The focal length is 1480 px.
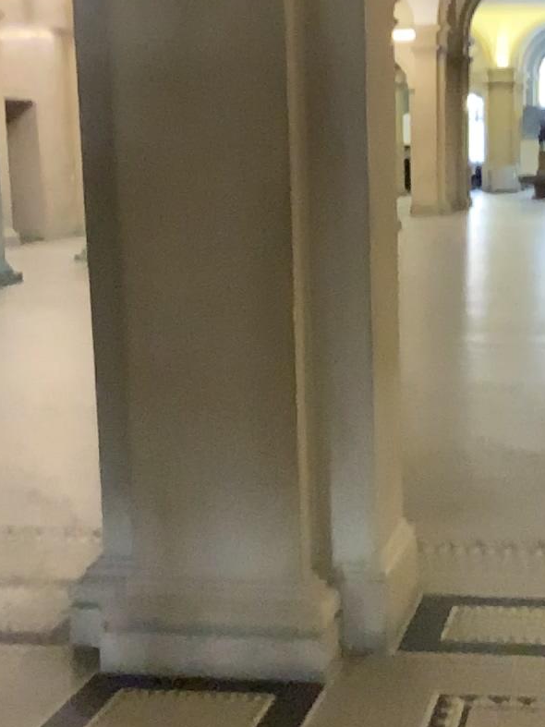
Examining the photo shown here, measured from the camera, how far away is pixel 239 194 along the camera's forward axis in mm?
4268

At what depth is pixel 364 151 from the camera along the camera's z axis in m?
4.53

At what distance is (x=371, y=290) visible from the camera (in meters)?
4.61

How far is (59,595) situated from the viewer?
4.92m

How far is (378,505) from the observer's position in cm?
464

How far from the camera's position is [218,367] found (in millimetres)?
4348

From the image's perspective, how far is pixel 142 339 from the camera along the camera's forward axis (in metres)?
4.38

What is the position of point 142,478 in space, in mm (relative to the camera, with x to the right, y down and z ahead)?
(-386, 342, 4436)

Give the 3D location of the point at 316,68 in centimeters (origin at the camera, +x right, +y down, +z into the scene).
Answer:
(13, -85, 430)

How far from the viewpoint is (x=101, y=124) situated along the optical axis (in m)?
4.34

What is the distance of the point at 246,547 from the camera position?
14.4 ft
